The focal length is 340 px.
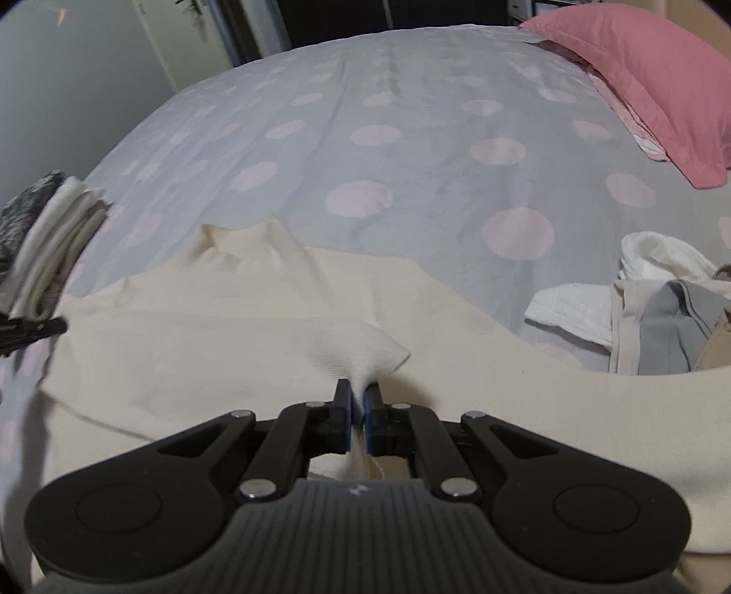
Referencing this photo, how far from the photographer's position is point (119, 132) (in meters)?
1.615

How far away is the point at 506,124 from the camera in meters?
0.414

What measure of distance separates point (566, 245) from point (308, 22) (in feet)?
7.854

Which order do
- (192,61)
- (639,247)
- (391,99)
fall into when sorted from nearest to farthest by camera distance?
1. (639,247)
2. (391,99)
3. (192,61)

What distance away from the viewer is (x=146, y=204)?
48.9 cm

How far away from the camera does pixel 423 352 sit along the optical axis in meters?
0.235

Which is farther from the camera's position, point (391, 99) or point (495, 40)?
point (495, 40)

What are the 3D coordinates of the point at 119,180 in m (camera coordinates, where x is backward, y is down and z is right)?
(-0.635, -0.305, -0.602)

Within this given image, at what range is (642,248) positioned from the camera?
8.36 inches

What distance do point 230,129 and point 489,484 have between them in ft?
2.419

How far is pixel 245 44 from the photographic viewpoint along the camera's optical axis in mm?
1750

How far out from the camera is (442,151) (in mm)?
389

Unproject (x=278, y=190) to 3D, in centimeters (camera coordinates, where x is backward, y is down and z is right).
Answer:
(-40.7, -14.6, -10.9)

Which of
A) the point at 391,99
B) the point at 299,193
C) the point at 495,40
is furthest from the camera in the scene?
the point at 495,40

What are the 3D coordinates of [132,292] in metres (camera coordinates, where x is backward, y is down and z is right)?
(-0.328, -0.015, -0.268)

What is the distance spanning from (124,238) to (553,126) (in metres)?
0.684

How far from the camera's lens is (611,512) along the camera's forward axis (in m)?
0.040

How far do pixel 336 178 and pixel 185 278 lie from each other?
212mm

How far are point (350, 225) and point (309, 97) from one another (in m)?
0.467

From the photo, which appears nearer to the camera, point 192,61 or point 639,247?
point 639,247

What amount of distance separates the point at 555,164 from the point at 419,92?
0.315 metres

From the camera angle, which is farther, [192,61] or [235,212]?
[192,61]

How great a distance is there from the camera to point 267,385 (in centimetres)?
20.2
